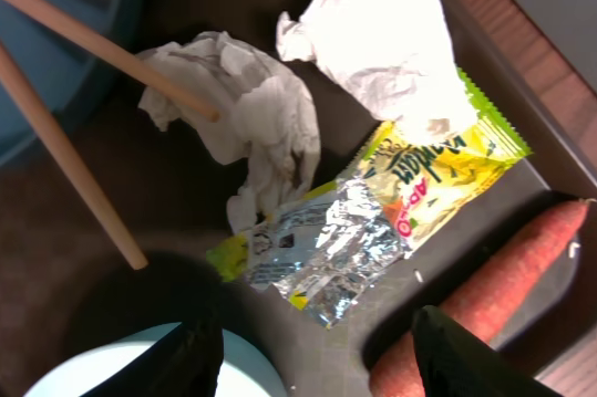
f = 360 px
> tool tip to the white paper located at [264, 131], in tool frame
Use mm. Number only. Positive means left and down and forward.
17, -39, 51
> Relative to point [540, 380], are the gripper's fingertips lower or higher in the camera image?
higher
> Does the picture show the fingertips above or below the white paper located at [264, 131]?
below
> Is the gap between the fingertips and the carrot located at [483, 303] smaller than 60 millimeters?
no
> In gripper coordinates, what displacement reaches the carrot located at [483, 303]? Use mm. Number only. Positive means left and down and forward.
-73, 36, 48
